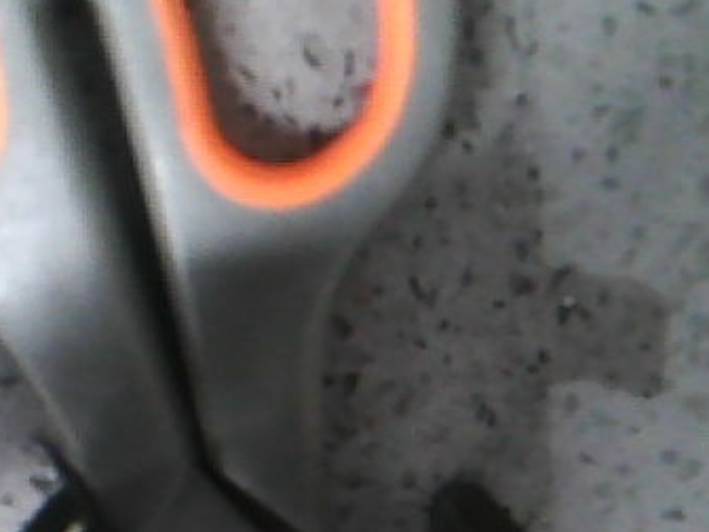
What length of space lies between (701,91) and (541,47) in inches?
0.72

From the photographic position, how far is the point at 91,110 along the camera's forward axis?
0.319 feet

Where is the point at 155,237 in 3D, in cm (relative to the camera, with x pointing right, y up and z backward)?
(-2.0, 0.3, -10.0)

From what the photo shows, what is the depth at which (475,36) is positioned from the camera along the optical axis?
10.6 cm

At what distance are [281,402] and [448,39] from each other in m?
0.04

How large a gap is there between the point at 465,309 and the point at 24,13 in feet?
0.18

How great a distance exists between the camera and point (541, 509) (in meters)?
0.12

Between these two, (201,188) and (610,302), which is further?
(610,302)

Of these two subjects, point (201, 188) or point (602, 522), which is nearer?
point (201, 188)

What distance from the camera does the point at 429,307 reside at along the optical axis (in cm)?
11.5

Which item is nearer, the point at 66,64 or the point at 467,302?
the point at 66,64

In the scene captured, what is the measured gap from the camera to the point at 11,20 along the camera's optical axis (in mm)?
91

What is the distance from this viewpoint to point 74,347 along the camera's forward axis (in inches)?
3.94

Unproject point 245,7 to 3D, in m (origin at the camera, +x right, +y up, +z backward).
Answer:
(-0.011, 0.025, -0.102)

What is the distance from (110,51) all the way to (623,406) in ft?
0.23

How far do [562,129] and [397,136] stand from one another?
22mm

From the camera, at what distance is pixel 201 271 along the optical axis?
97mm

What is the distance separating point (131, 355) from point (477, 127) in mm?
43

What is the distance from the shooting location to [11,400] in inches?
4.55

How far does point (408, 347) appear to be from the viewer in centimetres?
11.6

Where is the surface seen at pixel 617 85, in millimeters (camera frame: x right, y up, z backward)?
(27, 19, -111)
